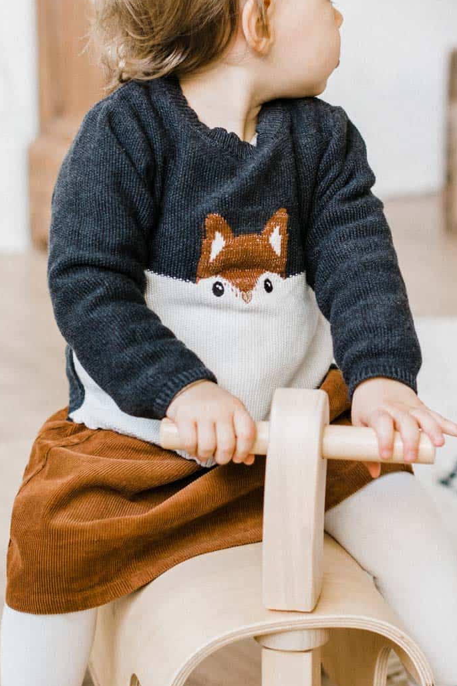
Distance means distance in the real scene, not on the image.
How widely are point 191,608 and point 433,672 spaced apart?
197 millimetres

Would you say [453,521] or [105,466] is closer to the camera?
[105,466]

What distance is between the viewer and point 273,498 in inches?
29.7

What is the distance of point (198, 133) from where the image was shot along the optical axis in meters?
0.88

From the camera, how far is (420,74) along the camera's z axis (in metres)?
2.85

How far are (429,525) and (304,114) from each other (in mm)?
292

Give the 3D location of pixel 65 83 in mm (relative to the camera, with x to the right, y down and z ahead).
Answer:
(-276, -440, 2302)

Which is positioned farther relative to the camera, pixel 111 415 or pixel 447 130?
pixel 447 130

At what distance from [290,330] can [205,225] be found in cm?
10

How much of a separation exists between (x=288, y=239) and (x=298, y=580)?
0.25m

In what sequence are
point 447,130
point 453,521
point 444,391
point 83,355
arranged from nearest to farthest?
1. point 83,355
2. point 453,521
3. point 444,391
4. point 447,130

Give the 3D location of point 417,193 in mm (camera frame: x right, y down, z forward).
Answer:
(406, -322, 2903)

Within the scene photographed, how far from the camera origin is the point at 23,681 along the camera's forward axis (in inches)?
34.9

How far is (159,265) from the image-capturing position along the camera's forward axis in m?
0.89

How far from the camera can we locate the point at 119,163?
869mm

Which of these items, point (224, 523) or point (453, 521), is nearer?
point (224, 523)

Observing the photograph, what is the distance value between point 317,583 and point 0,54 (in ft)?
5.70

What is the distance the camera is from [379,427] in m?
0.80

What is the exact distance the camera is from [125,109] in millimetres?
881

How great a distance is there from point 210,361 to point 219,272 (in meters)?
0.06

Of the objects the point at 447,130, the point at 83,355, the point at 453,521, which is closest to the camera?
the point at 83,355

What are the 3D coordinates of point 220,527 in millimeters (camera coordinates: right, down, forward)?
(-5, 118, 880)

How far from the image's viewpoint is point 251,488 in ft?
2.89
